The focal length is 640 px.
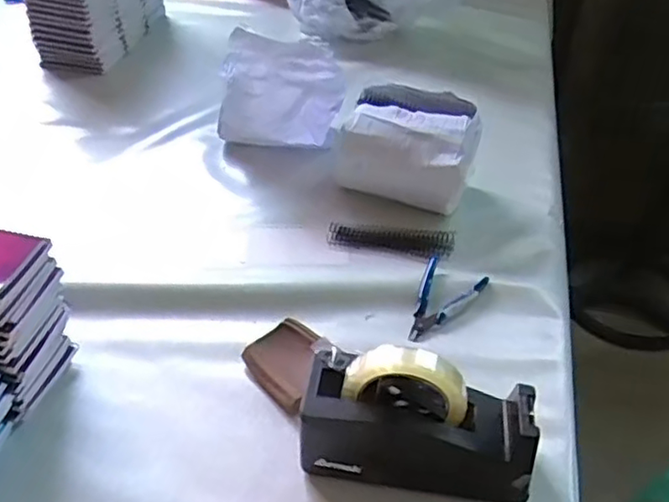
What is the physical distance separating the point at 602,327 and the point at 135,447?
1.670 metres

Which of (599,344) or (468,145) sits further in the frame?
(599,344)

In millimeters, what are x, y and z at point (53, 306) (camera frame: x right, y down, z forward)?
(-280, 56, 631)

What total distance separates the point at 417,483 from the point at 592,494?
1.429 m

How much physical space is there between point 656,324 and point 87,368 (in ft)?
5.776

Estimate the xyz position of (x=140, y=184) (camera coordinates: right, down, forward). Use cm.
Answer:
(-39.8, -13.7, 130.5)

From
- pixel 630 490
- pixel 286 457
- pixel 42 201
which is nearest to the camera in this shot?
pixel 286 457

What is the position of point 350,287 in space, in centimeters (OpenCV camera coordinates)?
(1.9, 4.4, 77.5)

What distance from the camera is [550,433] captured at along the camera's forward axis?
626 mm

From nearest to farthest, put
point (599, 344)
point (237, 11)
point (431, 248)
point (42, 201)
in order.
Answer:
point (431, 248), point (42, 201), point (237, 11), point (599, 344)

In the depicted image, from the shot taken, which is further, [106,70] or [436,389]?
[106,70]

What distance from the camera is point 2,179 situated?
1.332m

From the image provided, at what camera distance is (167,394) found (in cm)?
66.4

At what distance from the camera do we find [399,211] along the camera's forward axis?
906 mm

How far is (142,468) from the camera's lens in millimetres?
599

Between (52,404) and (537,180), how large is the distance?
0.719 meters

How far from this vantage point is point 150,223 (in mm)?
1323

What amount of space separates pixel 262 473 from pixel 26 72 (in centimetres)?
99.8

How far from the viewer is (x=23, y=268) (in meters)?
0.578

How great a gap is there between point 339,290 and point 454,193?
0.705 ft

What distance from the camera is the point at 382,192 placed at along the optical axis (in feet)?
2.954

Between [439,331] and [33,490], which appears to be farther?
[439,331]

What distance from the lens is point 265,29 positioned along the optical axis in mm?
1463
